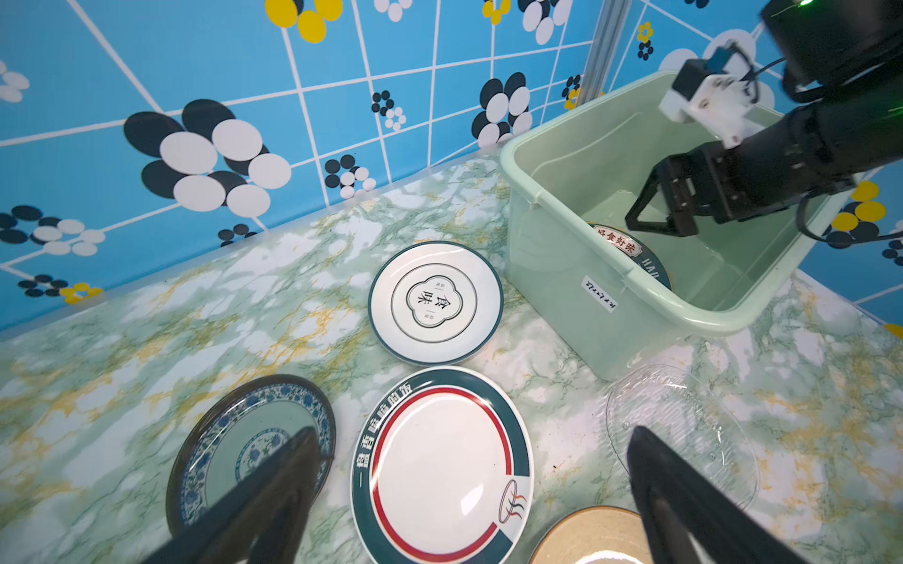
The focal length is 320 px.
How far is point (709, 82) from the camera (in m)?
0.282
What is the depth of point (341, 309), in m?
0.432
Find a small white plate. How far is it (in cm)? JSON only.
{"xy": [435, 302], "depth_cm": 44.0}
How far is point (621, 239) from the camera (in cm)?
48.0
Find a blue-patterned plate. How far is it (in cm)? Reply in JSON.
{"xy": [245, 440], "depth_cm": 33.4}
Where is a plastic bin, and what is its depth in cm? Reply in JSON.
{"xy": [551, 254], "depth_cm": 33.1}
